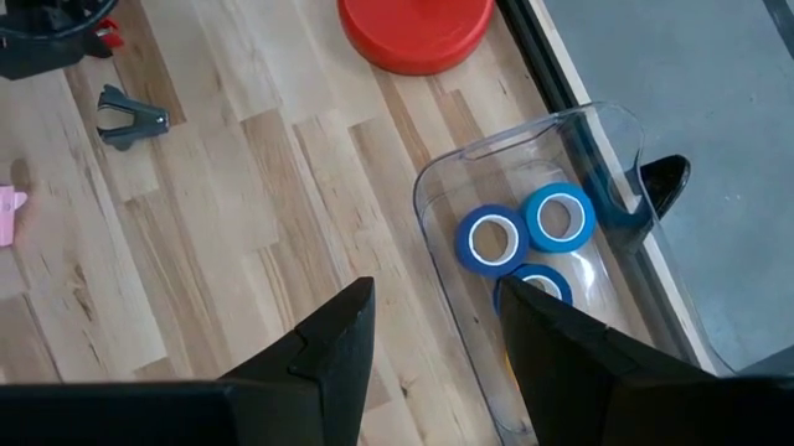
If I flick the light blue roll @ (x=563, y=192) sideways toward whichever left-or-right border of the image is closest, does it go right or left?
right
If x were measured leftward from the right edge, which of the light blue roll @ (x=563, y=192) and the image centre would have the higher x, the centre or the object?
the centre
